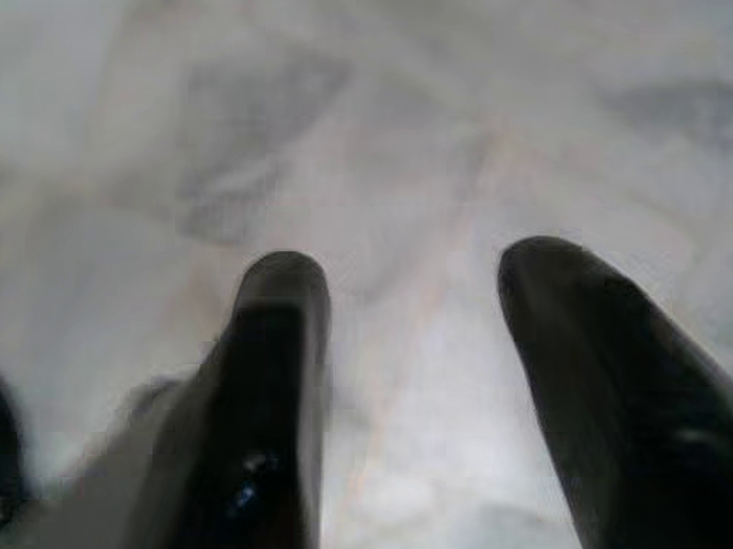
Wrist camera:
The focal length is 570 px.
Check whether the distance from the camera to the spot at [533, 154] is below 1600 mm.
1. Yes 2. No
1.
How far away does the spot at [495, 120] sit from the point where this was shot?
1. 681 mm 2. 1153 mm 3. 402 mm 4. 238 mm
1.
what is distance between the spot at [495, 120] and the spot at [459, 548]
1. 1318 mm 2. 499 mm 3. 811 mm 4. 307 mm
2.
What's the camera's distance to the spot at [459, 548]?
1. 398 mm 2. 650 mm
2.
